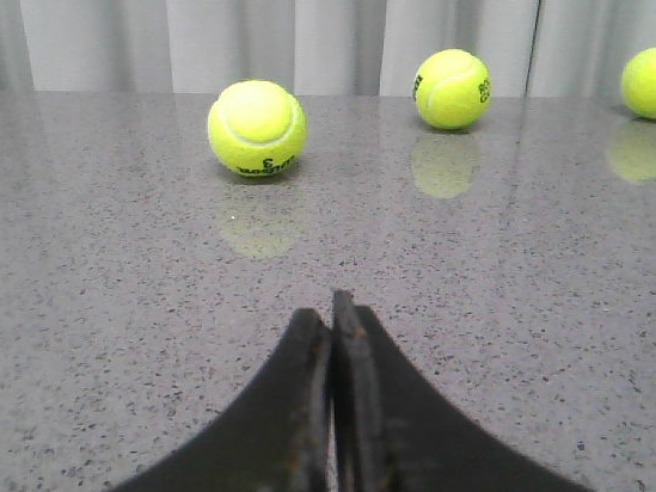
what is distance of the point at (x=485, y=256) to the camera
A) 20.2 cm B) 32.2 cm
B
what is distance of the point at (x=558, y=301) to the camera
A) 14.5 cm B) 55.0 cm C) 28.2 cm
C
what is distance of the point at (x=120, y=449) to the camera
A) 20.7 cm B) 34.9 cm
A
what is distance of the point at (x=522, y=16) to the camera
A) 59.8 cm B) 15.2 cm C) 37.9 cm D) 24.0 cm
A
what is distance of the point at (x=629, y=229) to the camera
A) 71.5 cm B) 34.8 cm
B
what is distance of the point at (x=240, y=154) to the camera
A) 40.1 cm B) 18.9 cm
A
